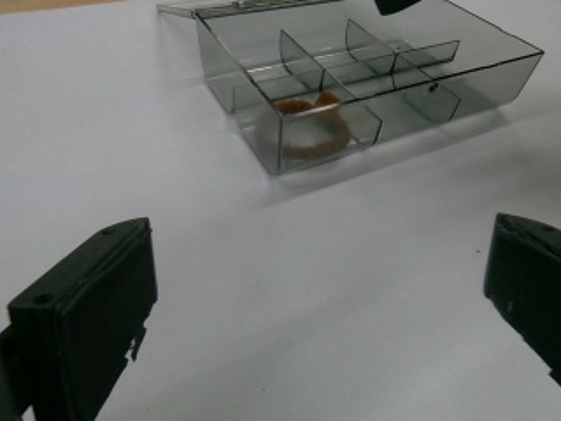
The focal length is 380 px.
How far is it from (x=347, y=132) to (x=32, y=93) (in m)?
0.21

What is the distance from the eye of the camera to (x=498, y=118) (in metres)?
0.26

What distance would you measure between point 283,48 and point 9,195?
0.646 feet

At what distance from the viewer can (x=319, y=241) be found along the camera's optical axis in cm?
18.4

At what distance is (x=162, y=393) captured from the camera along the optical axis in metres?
0.14

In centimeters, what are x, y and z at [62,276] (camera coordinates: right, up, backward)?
(-3.9, -1.2, -6.8)

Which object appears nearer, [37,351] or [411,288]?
[37,351]

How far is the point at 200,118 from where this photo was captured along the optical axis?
0.795ft

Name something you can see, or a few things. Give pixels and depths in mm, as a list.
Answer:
- box (437, 79): 205 mm

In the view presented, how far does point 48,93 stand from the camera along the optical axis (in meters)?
0.25

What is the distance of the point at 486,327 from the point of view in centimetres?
15.9

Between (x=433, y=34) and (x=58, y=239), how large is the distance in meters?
0.30

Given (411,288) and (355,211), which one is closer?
(411,288)

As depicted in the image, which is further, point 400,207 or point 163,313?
point 400,207

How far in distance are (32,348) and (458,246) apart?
0.18m

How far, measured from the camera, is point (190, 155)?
0.717 ft

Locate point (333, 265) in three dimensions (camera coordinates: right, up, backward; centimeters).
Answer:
(2.5, -2.5, -17.5)

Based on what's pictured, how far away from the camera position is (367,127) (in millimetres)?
211
